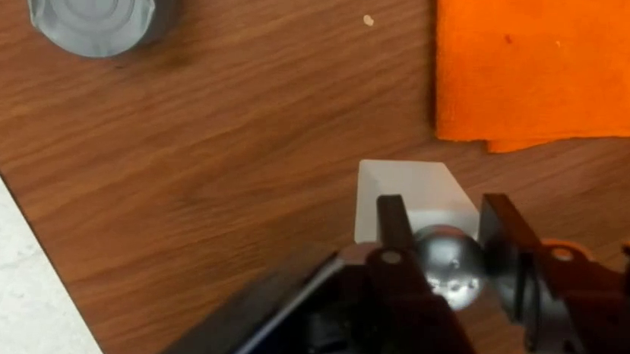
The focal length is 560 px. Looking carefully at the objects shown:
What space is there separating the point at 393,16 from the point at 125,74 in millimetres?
128

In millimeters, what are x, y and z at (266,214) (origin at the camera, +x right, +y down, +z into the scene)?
(-25, 19, 287)

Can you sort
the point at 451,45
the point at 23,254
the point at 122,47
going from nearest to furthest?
the point at 122,47 < the point at 451,45 < the point at 23,254

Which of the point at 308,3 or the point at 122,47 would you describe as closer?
the point at 122,47

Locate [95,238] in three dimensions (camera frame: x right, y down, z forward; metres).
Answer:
(-0.108, 0.030, 0.284)

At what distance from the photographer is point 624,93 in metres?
0.267

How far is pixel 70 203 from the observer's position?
27.8 cm

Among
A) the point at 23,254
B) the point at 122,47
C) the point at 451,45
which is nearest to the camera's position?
the point at 122,47

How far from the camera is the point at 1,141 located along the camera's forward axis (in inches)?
10.54

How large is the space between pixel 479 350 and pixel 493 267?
0.177 feet

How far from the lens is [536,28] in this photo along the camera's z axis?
25.7 centimetres

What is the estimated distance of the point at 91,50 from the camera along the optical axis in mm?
201

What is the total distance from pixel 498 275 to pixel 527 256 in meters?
0.012

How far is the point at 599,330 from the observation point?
0.092 meters

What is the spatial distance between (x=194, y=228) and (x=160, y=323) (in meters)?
0.057

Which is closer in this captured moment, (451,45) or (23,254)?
(451,45)

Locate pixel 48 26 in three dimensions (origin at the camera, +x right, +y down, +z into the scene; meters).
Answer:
(-0.091, -0.052, 0.198)

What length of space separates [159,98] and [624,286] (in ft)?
0.707

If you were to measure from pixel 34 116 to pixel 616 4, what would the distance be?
0.277 meters

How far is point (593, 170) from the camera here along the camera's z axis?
0.956 ft

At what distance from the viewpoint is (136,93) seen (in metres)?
0.266

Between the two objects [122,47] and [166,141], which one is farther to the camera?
[166,141]

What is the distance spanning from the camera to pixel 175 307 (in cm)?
29.8
